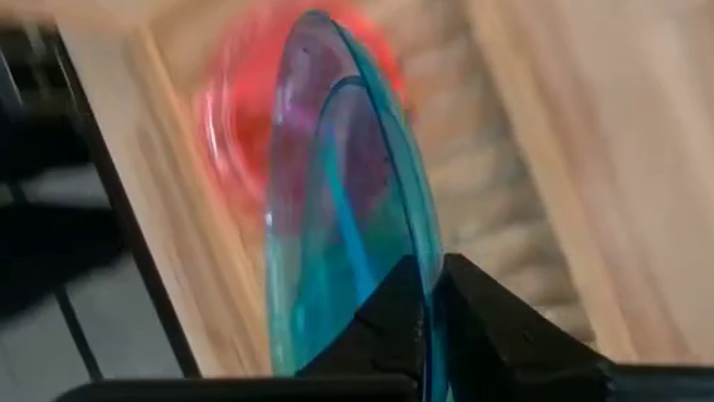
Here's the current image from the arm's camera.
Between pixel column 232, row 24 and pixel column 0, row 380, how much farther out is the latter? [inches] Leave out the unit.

70.8

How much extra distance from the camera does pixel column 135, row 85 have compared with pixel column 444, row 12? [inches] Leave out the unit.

4.5

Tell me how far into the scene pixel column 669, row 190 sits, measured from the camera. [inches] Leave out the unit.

9.9

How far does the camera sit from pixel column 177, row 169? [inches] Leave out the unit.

15.6

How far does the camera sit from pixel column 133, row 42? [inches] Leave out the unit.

14.8

